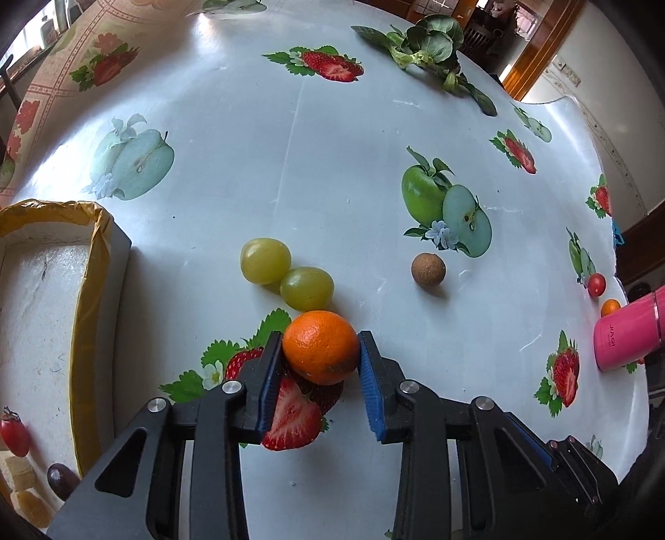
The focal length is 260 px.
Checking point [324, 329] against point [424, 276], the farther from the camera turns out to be point [424, 276].
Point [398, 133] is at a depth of eighteen centimetres.
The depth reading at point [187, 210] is fourteen centimetres.
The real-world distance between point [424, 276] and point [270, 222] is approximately ten centimetres.
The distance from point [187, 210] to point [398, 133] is seventeen centimetres.
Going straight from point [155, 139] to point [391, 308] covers twenty-one centimetres.
